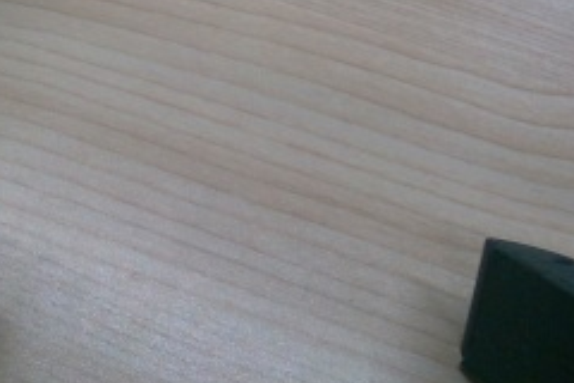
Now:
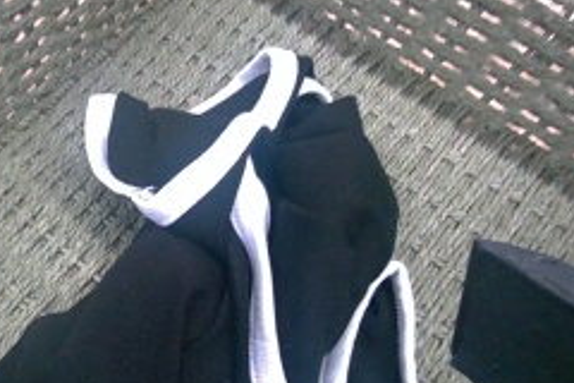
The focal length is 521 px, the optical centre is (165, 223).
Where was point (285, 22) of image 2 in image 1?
out of view
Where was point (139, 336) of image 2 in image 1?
out of view
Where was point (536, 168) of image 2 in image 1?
out of view
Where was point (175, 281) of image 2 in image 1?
out of view
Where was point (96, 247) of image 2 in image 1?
out of view
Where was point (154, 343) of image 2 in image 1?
out of view
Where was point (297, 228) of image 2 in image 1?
out of view
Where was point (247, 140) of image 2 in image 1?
out of view
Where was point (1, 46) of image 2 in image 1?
out of view
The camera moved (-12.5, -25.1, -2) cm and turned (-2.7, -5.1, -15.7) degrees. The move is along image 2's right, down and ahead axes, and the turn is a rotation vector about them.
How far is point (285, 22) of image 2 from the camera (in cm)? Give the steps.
Match in image 1: out of view, so can't triangulate
Estimated depth ≈ 27.6 cm
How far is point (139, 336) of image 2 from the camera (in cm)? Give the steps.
Match in image 1: out of view, so can't triangulate
Estimated depth ≈ 14.0 cm
